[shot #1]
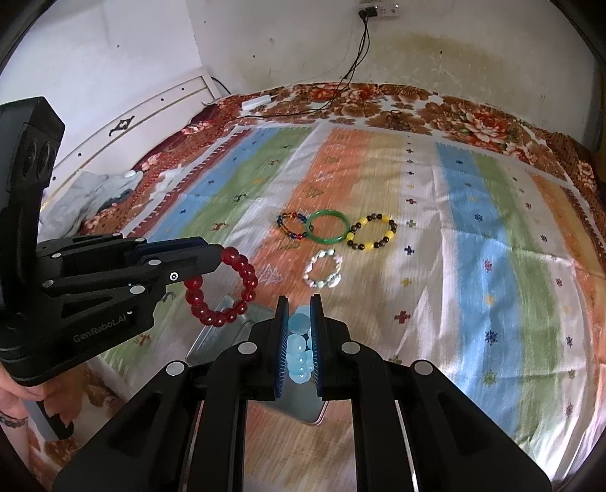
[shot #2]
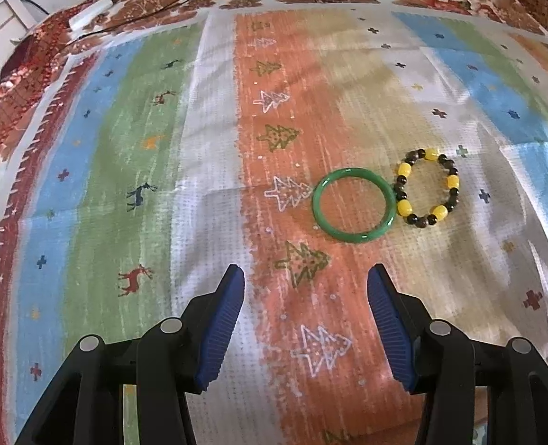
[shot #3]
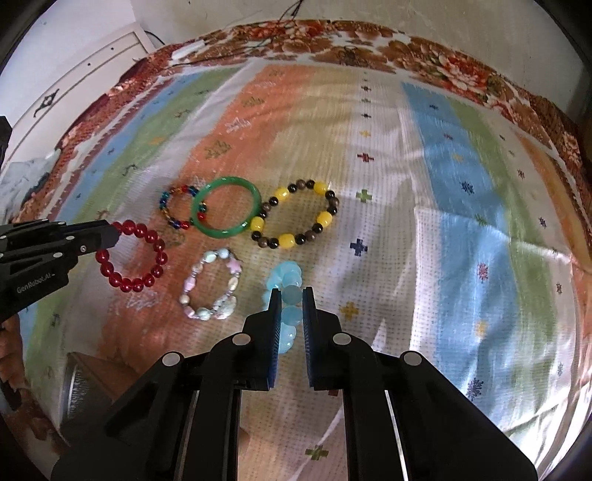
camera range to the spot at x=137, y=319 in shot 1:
0.073 metres
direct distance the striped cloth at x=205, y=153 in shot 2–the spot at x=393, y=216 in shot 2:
0.191 metres
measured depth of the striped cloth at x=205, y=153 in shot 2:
0.287 metres
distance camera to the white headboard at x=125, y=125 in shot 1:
0.695 metres
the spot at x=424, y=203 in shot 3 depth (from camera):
0.208 metres
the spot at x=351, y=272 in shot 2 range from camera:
0.218 metres
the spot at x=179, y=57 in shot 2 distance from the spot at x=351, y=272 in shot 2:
0.402 metres
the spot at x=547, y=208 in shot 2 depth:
0.212 metres
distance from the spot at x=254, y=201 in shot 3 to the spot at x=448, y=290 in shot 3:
0.204 metres
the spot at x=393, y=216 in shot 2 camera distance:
0.228 metres
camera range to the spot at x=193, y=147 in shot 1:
0.745 metres
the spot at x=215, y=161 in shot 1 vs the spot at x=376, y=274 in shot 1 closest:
the spot at x=376, y=274 in shot 1
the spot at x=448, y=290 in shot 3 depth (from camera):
0.166 metres
